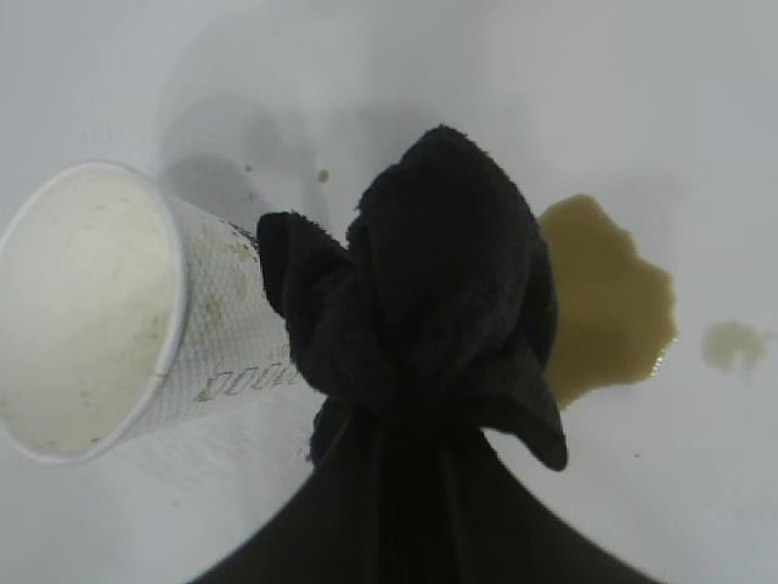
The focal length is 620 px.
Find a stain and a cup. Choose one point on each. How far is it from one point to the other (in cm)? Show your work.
Stain: at (616, 298), depth ≈ 22.6 cm
Cup: at (141, 327), depth ≈ 22.6 cm
Difference in the image plane ≈ 17.2 cm
Depth difference = 22.6 - 22.6 = 0.0 cm
Distance = √(difference in the image plane² + depth difference²) = √(17.2² + 0.0²) = 17.2 cm
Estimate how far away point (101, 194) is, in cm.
19.2
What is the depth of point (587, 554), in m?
0.069
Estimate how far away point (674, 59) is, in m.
0.229
